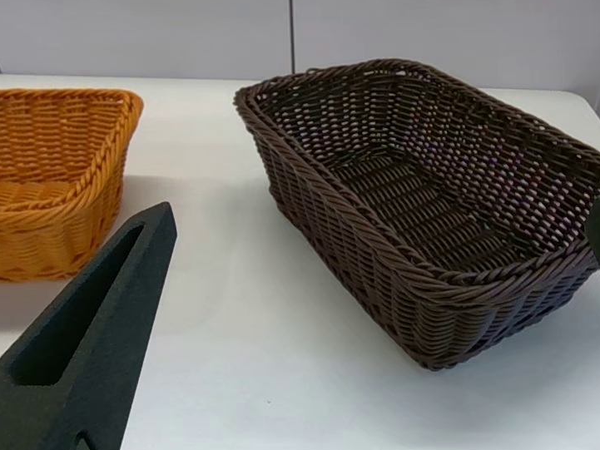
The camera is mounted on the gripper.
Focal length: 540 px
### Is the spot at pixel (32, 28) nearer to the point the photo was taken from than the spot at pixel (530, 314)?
nope

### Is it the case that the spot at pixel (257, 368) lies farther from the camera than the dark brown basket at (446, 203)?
nope

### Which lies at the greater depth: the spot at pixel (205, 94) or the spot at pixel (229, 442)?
the spot at pixel (205, 94)

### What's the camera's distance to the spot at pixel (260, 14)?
approximately 63.4 centimeters

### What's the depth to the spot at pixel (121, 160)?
approximately 43.7 centimeters

